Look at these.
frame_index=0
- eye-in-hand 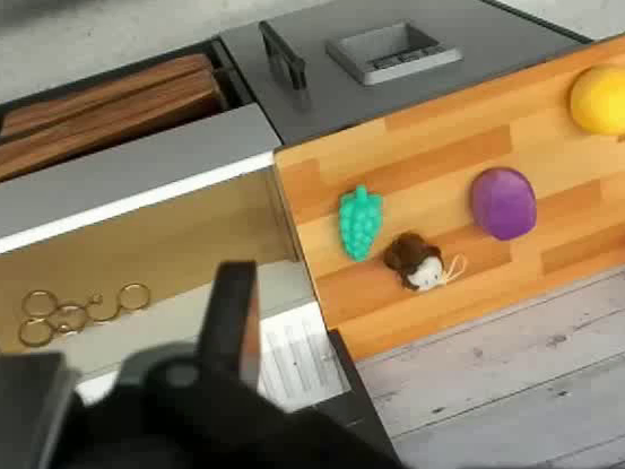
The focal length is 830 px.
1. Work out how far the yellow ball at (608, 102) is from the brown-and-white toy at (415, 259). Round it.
Approximately 23 centimetres.
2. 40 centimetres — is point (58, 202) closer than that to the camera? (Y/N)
N.
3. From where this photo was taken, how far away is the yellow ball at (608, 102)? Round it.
Approximately 76 centimetres.
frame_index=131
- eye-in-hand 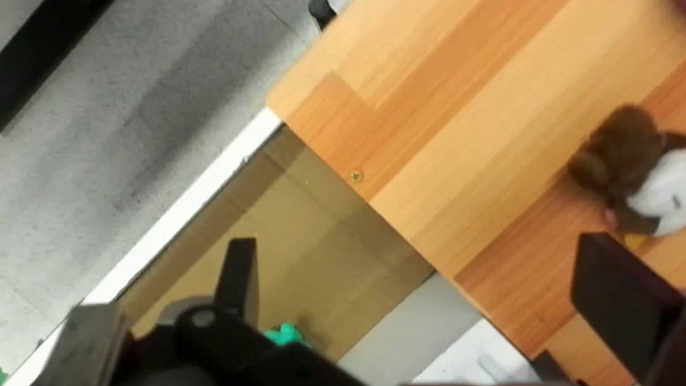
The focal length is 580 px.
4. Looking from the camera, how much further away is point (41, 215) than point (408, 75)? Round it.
Approximately 60 centimetres.
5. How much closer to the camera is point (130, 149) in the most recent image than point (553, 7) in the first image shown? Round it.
46 centimetres.
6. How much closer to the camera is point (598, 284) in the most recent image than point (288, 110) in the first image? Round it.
71 centimetres.
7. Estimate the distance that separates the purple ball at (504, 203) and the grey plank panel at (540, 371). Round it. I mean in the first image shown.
Approximately 16 centimetres.
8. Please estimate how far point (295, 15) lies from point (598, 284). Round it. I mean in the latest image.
Approximately 77 centimetres.
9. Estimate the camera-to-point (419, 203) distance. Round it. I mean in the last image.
Approximately 32 centimetres.
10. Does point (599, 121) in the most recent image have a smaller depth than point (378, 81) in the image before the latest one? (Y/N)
Y.
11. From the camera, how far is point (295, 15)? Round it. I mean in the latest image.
Approximately 86 centimetres.
